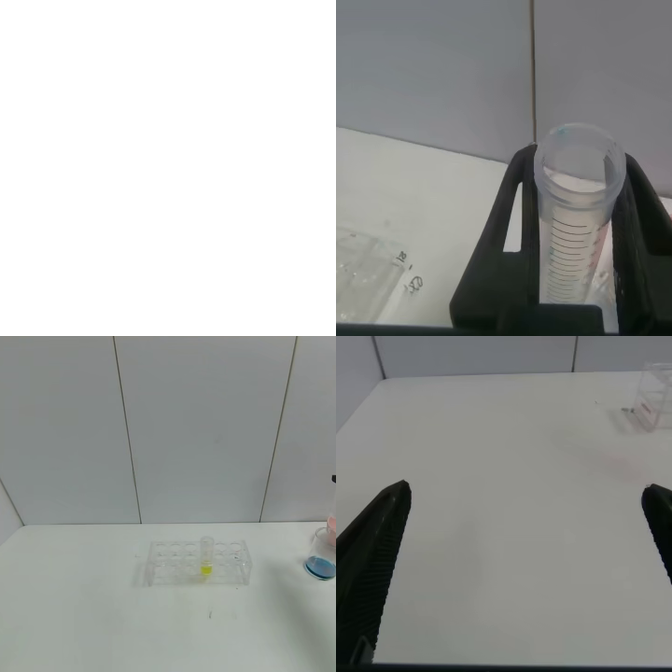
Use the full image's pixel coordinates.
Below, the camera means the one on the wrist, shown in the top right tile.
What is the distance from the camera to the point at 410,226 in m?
0.396

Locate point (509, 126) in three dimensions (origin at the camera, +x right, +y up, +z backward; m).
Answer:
(0.009, 0.053, -0.389)

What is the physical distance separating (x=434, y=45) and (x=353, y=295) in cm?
27.6

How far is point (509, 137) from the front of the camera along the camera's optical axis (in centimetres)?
40.4

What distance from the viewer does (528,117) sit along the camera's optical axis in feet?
1.201

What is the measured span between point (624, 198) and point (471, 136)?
35.4cm

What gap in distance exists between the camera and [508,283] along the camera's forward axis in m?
0.071

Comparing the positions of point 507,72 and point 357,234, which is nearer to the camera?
point 507,72

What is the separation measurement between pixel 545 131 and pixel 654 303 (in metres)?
0.321

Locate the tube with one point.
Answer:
[572,237]

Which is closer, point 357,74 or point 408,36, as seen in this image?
point 408,36

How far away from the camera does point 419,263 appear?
36.2 centimetres

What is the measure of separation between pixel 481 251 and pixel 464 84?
31.0cm

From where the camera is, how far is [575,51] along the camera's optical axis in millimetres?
280

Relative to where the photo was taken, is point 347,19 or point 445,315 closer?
point 445,315

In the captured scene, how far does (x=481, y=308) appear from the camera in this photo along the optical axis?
2.60 inches

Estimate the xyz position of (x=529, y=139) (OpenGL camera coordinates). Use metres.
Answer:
(0.034, 0.037, -0.394)

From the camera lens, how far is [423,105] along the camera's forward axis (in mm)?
419
